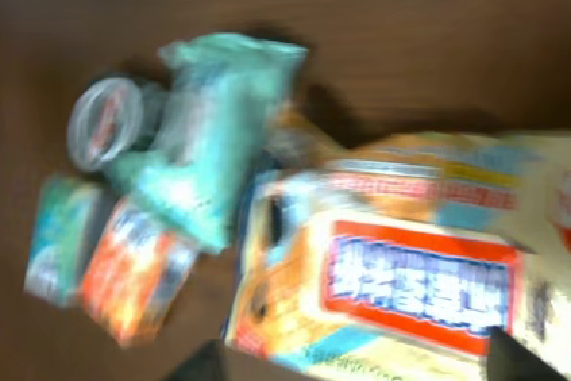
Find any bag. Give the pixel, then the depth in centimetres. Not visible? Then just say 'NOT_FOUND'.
x=455, y=283, 15.8 centimetres
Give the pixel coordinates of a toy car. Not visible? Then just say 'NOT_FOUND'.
NOT_FOUND
